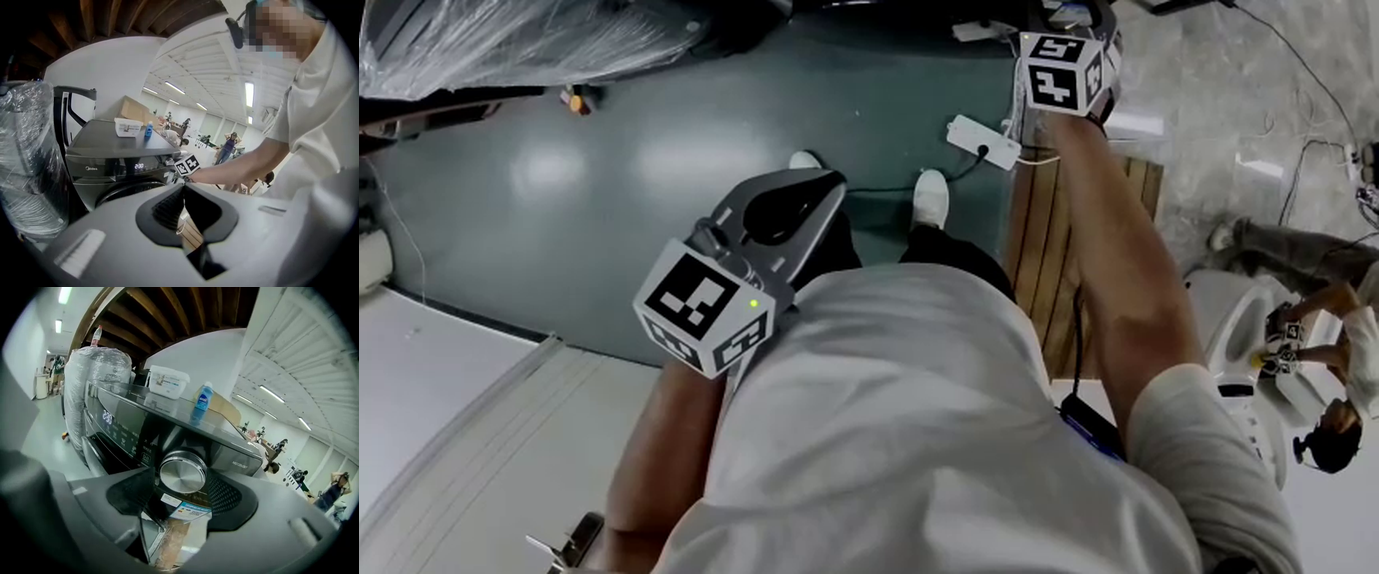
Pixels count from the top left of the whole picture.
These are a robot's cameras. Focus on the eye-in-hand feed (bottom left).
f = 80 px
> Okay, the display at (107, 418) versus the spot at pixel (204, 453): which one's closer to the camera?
the spot at pixel (204, 453)
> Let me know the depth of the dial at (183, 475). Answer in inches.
3.8in
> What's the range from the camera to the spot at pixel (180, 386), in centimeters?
29.6cm
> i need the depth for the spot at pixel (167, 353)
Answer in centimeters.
131.8cm
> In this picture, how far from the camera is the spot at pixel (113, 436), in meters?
0.145m
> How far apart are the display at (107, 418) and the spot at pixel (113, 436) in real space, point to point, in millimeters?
40mm
